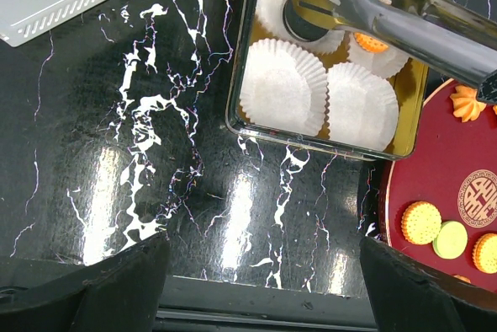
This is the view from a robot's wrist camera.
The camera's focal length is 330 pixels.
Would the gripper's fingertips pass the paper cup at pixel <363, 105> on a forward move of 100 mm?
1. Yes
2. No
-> 2
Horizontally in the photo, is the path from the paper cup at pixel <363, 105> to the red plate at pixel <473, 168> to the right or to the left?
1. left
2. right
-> 2
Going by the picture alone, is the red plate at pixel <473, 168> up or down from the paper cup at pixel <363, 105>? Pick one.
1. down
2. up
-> 1
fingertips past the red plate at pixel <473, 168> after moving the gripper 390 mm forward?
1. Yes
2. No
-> 1
